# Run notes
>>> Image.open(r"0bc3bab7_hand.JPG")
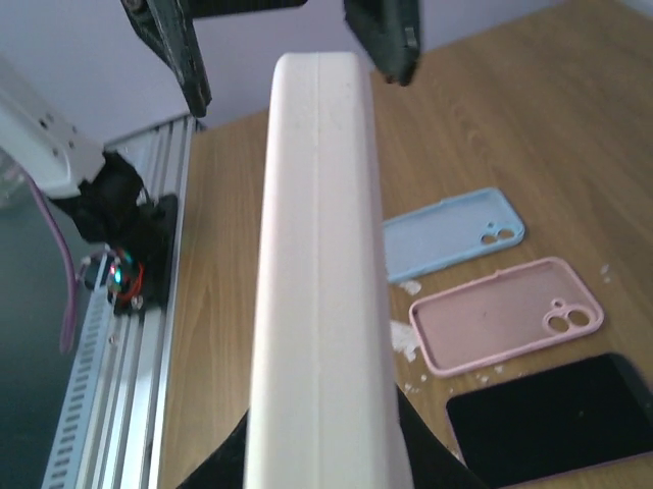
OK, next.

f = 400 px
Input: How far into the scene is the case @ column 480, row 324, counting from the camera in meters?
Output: About 0.358 meters.
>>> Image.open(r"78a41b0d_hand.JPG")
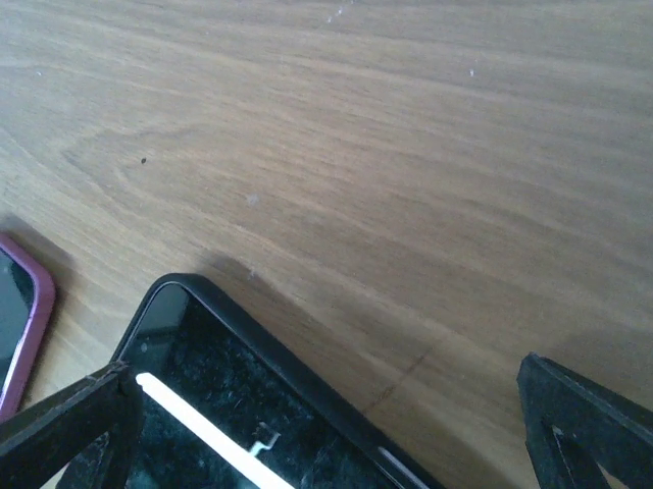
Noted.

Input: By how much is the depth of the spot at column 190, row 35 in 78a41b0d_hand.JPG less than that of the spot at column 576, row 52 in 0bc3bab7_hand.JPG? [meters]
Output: 0.389 meters.
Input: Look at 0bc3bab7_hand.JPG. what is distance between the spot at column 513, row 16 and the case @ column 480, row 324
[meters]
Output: About 0.588 meters.
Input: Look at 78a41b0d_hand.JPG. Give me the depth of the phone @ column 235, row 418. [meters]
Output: About 0.119 meters.
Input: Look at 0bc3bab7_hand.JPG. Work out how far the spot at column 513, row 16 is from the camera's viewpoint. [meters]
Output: About 0.674 meters.
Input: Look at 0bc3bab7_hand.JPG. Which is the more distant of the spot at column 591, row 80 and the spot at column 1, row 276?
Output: The spot at column 1, row 276.
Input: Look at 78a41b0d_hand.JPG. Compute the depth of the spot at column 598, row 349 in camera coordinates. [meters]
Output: About 0.092 meters.
